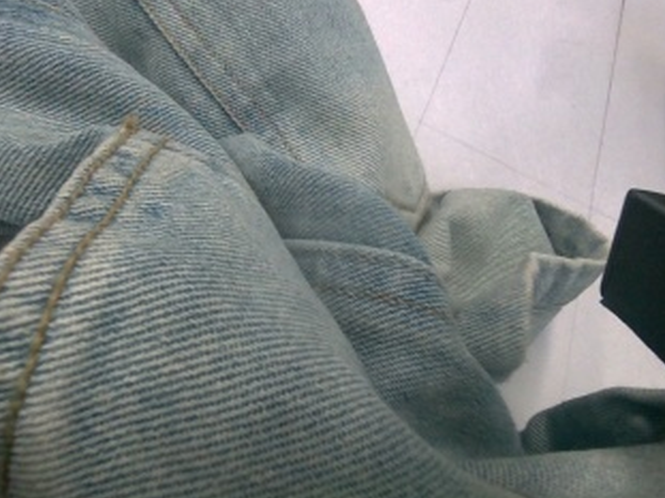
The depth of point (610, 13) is 29 cm.
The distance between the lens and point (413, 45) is 24 cm.
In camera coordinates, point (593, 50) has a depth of 27 cm.
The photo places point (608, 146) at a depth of 24 cm.
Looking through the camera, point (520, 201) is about 18 cm away.
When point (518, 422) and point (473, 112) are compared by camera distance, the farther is point (473, 112).
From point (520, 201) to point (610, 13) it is 20 cm.
